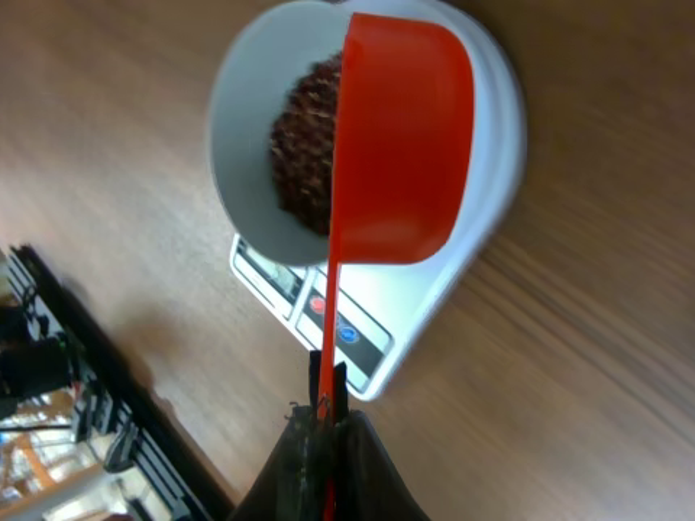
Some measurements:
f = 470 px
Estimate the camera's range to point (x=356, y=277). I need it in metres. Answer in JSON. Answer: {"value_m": 0.284}
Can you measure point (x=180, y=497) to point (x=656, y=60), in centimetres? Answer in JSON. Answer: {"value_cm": 50.5}
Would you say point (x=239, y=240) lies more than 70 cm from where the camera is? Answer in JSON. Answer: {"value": false}
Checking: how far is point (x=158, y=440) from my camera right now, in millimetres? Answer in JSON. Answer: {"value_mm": 473}
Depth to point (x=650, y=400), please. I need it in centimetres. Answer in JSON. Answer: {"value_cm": 22.3}
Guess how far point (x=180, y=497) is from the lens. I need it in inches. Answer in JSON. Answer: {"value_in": 18.0}
